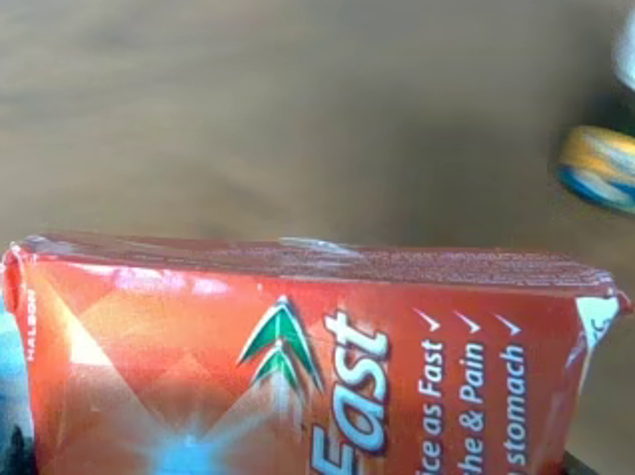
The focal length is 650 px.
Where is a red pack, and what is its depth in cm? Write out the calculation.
Pixel: (302, 392)
Opposite edges: (34, 427), (566, 427)
Apparent span = 566 - 34 = 532 px
Real span ~ 6.6 cm
Distance = focal length * real span / apparent span = 650 * 6.6 / 532 = 8.1 cm
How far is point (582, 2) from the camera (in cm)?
35.5
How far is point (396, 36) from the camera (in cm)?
37.3
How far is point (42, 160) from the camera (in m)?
0.40
